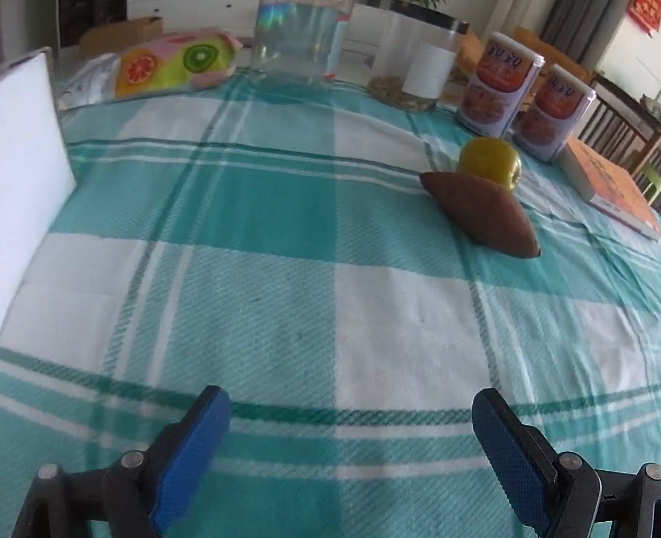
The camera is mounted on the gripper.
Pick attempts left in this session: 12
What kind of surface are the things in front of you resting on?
They are resting on a table covered with a checked tablecloth.
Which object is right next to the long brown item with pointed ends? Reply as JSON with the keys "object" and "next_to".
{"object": "round yellow-green fruit", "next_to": "long brown item with pointed ends"}
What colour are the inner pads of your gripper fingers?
The inner pads of my gripper fingers are blue.
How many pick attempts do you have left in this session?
12 pick attempts
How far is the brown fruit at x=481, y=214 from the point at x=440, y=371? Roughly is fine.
Close to 4in.
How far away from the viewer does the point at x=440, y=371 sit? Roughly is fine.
It's 6in away.
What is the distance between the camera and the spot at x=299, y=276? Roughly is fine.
It's roughly 6in from the lens.
